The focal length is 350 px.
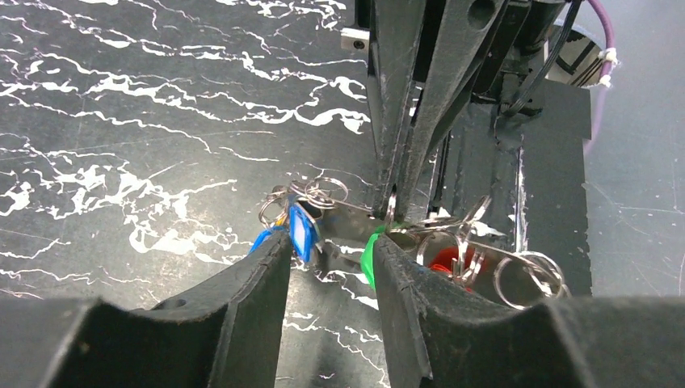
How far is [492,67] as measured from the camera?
16.0 centimetres

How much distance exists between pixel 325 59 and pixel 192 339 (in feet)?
1.13

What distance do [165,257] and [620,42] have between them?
1.645 ft

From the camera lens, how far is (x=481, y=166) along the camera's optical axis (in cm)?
30.3

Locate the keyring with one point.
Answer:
(476, 242)

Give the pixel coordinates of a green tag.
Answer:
[369,255]

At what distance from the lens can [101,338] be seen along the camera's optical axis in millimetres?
35

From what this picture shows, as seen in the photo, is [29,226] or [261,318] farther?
[29,226]

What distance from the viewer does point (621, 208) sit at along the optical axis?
11.22 inches

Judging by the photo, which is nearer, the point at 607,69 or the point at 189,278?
the point at 189,278

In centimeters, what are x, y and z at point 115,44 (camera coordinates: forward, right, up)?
(35.6, -22.8, 15.7)

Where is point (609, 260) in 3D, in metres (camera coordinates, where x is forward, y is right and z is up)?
(0.265, 0.210, -0.049)

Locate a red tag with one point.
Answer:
(447,260)

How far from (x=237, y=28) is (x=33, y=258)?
0.28 metres

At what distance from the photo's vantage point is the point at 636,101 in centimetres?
33.9

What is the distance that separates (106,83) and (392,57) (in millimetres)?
325

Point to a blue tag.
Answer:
[300, 231]

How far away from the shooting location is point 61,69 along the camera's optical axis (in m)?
0.34

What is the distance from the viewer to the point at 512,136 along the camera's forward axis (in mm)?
316

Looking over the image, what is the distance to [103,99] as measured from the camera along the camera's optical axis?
32.3 centimetres

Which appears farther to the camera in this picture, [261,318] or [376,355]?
[376,355]
